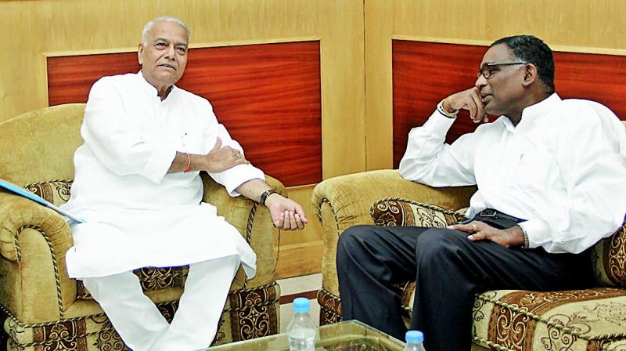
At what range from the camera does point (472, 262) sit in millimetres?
3129

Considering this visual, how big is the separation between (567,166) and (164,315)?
1464 millimetres

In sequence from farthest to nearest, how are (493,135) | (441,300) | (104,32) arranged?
1. (104,32)
2. (493,135)
3. (441,300)

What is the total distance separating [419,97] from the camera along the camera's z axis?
187 inches

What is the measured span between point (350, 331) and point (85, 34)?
6.82 feet

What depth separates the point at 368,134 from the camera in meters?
5.09

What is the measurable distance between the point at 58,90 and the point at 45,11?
33 cm

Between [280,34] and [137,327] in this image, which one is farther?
[280,34]

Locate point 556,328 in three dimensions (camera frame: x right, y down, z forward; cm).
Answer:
(67, 42, 280)

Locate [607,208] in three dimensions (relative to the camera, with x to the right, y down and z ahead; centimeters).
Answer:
(90, 10, 314)

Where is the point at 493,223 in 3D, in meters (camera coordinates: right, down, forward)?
(0.60, 0.16, 3.39)

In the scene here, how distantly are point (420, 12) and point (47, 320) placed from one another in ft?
7.28

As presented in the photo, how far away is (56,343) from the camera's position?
11.2ft

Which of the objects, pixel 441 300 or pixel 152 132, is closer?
pixel 441 300

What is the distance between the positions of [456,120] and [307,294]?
1.03m

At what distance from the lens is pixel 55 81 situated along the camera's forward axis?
14.0ft

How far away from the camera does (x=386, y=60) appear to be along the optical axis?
491 cm

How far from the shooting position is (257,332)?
3723 mm

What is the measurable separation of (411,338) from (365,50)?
2.81 meters

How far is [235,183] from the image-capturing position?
3709mm

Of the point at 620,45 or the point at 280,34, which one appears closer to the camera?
the point at 620,45

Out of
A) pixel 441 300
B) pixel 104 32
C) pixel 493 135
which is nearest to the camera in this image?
pixel 441 300

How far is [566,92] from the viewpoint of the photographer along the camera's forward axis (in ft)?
12.8
